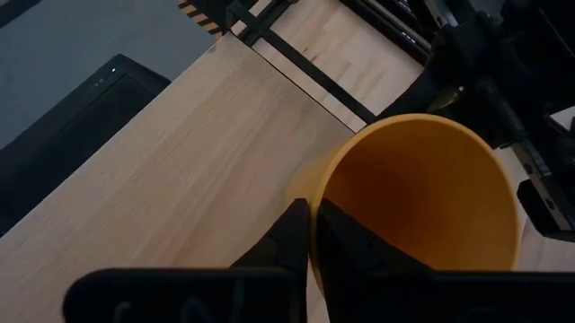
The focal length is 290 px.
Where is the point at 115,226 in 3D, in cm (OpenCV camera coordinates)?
(-11.5, 4.1, 19.1)

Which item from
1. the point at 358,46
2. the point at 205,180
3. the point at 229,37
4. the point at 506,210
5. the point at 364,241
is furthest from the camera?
the point at 358,46

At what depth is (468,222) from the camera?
0.122 m

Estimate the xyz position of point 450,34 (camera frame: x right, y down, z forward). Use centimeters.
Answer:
(8.3, -6.7, 14.8)

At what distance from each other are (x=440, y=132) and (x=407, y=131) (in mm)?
12

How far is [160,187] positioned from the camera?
20.4cm

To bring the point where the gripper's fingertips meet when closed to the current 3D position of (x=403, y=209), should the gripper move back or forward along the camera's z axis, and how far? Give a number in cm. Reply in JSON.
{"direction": "forward", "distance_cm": 4.2}

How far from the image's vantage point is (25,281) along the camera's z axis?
0.170 meters

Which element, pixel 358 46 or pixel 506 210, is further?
pixel 358 46

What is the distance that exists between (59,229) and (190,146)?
0.096 metres

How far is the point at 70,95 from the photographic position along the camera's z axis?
2.043 feet

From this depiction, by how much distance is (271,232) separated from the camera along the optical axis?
0.076 metres

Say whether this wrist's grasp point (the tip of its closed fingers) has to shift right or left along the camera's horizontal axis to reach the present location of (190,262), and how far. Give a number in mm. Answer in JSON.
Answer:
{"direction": "left", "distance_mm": 79}

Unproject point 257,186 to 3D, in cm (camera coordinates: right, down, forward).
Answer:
(-2.5, 1.7, 22.5)

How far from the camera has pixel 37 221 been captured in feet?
0.585

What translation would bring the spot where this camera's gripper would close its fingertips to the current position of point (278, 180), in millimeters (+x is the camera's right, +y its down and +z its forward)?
(-19, -6, 120)

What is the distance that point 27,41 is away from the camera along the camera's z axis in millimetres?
1069

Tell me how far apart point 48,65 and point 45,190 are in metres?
0.793

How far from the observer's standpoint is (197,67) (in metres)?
0.232

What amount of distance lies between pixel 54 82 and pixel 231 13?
1182 mm

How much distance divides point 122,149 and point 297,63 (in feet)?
0.464

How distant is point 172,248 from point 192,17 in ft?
4.355

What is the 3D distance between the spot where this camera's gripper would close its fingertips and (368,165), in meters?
0.060

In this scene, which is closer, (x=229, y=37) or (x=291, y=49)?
(x=291, y=49)

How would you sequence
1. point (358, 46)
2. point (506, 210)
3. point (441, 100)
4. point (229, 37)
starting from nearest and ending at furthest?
point (506, 210) < point (441, 100) < point (229, 37) < point (358, 46)

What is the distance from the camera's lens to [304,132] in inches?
9.65

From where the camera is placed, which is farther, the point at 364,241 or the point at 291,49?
the point at 291,49
